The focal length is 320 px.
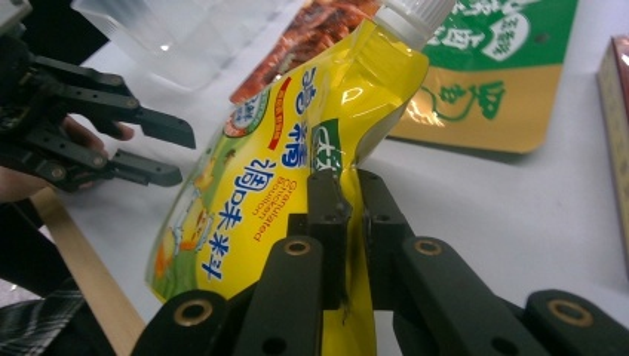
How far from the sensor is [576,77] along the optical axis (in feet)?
0.601

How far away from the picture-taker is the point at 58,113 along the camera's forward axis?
0.720 feet

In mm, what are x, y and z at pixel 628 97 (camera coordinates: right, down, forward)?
(141, -36, 144)

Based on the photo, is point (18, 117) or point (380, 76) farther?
point (18, 117)

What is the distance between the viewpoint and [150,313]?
0.663ft

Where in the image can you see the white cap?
[404,15]

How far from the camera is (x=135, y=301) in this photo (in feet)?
0.693

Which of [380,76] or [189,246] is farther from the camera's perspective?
[189,246]

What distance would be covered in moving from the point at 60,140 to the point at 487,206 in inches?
9.87

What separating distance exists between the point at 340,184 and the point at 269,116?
0.269 ft

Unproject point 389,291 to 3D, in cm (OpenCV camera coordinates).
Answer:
(1.8, 2.8, 7.8)

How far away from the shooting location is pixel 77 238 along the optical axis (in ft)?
0.878

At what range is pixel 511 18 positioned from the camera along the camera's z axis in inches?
8.17

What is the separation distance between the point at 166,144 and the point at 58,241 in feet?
0.399

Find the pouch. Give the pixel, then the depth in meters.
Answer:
(297, 149), 0.143 meters

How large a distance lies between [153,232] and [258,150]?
0.132 metres

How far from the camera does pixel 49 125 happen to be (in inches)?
8.38

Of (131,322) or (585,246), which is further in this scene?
(131,322)

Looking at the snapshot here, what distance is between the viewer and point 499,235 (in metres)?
0.154
